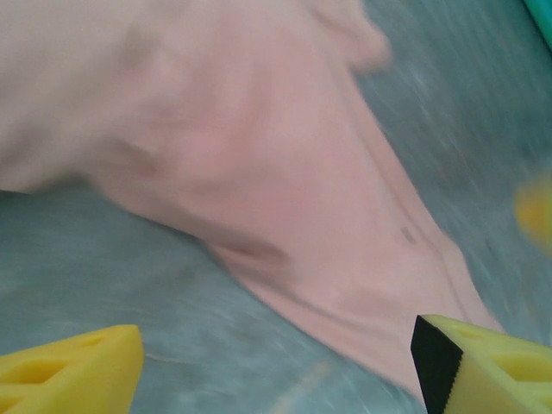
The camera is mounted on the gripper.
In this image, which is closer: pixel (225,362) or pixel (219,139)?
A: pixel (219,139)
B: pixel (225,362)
B
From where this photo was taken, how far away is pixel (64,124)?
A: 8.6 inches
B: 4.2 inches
A
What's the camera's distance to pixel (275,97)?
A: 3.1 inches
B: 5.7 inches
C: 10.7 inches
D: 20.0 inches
C
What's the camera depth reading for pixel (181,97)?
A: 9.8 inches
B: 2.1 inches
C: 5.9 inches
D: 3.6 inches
A
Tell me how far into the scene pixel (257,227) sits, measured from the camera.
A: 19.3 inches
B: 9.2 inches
B
